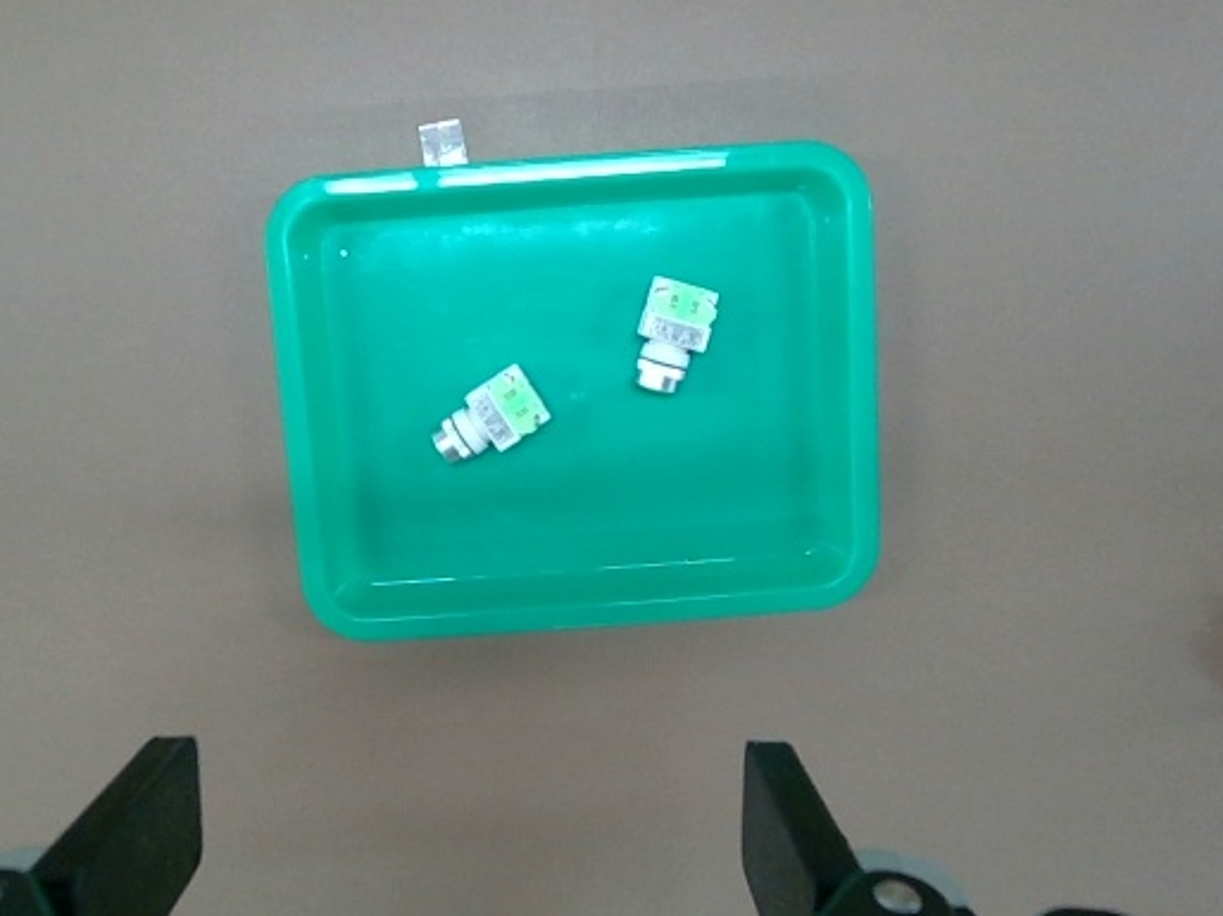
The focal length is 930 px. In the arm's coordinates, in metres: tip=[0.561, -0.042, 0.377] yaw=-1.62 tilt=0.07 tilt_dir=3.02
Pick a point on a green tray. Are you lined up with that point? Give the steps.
Green tray: pixel (574, 595)
Spot straight below the gripper: (519, 418)
Offset right in the picture ~ 0.030 m
Offset up in the picture ~ -0.104 m
Picture right, in the arm's axes = (cos(yaw), sin(yaw)) = (cos(-1.62), sin(-1.62)) = (-0.049, -0.999)
Picture up, in the arm's axes = (-sin(yaw), cos(yaw)) = (0.999, -0.049)
Move = offset right * picture right + offset up * picture up = 0.030 * (-0.049, -0.999) + (-0.104) * (0.999, -0.049) = (-0.105, -0.025) m
New position = tip + move = (0.561, -0.042) + (-0.105, -0.025) = (0.456, -0.067) m
Length of the move = sqrt((-0.105)**2 + (-0.025)**2) = 0.108 m
Lined up (within 0.02 m)? 0.108 >= 0.02, so no
